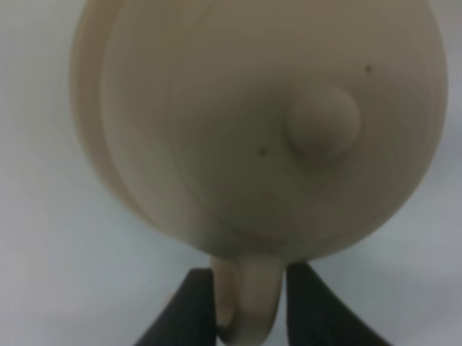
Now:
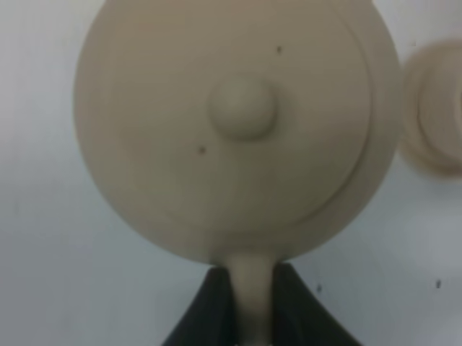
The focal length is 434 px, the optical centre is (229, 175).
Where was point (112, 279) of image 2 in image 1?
out of view
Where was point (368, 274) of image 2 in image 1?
out of view
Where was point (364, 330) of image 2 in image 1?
out of view
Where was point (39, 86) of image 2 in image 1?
out of view
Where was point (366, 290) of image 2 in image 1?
out of view
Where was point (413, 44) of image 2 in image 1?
out of view
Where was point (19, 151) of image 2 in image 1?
out of view
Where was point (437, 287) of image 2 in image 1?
out of view
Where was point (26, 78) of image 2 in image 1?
out of view
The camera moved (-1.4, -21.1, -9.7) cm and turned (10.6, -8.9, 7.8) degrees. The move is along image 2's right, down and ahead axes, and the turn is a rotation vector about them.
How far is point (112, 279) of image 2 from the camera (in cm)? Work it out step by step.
Same point in image 1: out of view, so can't triangulate
Estimated depth ≈ 23.0 cm
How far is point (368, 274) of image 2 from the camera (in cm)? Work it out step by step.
Same point in image 1: out of view, so can't triangulate
Estimated depth ≈ 24.4 cm
